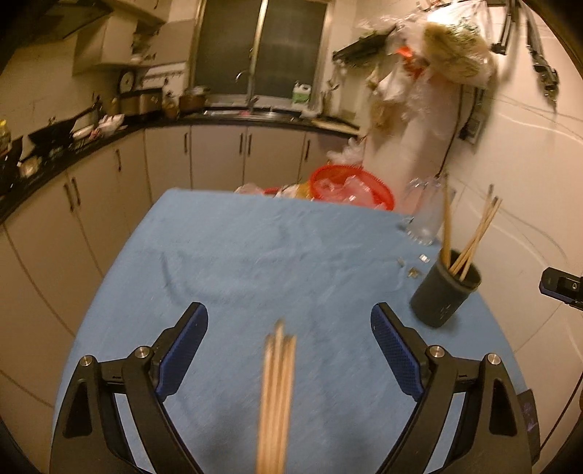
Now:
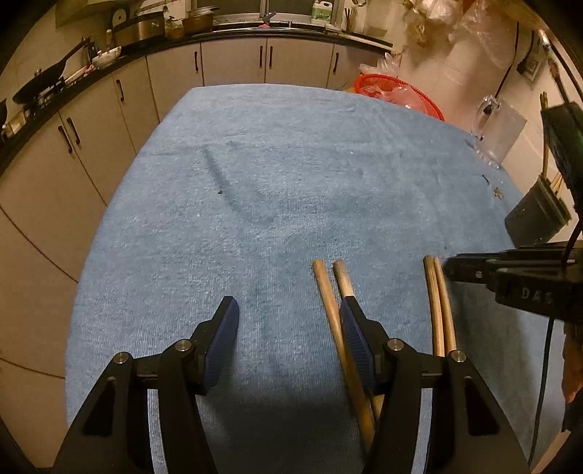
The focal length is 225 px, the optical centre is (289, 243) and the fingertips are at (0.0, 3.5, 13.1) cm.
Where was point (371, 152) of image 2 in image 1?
[275, 257]
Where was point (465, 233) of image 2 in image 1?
[342, 317]
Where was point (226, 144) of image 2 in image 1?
[176, 252]
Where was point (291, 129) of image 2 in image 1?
[223, 239]
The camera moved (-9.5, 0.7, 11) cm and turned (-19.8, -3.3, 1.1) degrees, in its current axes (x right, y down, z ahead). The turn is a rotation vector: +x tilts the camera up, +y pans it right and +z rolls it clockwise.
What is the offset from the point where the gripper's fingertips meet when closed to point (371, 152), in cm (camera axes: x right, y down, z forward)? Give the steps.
Same point in image 1: (275, 257)
Lens distortion: too large to triangulate
Depth: about 22.7 cm
Right of the camera: about 9.2 cm
Down from the camera: about -10.2 cm
From the fingertips = (right, down, depth) - fingertips = (9.2, -10.2, 22.7) - (0.0, 3.5, 13.1) = (9.2, -13.7, 9.6) cm
Would the fingertips close on that exact spot? no
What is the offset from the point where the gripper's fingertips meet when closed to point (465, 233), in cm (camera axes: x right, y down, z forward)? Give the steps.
Same point in image 1: (342, 317)
Lens distortion: too large to triangulate
Depth: about 17.9 cm
Right of the camera: about 18.2 cm
Down from the camera: about -1.0 cm
From the fingertips = (right, down, depth) - fingertips = (18.2, -1.0, 17.9) - (0.0, 3.5, 13.1) = (18.2, -4.5, 4.8) cm
Would the fingertips close on that exact spot? no
